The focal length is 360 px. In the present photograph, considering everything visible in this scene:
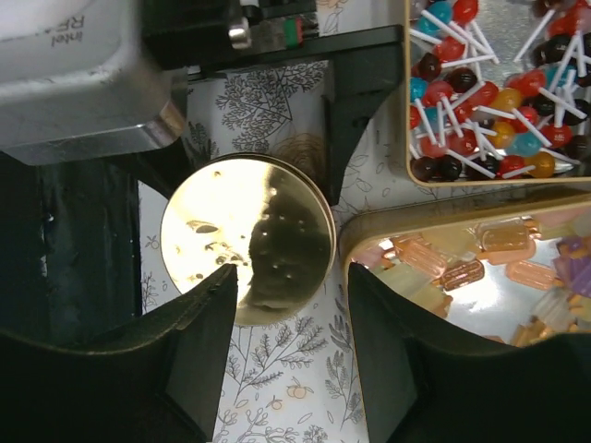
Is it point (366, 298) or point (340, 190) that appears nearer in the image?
point (366, 298)

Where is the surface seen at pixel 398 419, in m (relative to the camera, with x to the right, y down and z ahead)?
(0.021, 0.040, 0.075)

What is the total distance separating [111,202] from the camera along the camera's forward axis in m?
0.244

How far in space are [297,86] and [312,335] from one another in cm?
16.4

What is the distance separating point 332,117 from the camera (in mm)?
147

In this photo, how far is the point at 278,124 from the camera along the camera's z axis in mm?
224

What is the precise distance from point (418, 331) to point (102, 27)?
0.085 meters

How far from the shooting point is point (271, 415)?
0.268 metres

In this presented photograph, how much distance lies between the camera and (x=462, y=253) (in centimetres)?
22.0

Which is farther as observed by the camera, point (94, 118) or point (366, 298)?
point (366, 298)

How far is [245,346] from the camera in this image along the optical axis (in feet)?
0.841

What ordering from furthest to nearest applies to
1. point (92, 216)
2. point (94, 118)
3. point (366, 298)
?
point (92, 216)
point (366, 298)
point (94, 118)

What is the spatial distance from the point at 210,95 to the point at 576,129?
21.6cm

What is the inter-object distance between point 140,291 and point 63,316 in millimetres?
63

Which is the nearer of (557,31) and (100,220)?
(557,31)

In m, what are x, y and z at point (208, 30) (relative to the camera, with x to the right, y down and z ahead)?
(-0.015, -0.034, 0.063)

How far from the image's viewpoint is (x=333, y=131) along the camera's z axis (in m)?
0.159

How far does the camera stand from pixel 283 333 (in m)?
0.252

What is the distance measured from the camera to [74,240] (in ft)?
0.823

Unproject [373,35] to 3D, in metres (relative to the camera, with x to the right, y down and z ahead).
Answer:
(0.023, -0.057, 0.108)

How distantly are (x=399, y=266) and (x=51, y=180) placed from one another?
236 mm

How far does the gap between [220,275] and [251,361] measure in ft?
0.505

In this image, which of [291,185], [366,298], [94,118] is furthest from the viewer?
[291,185]
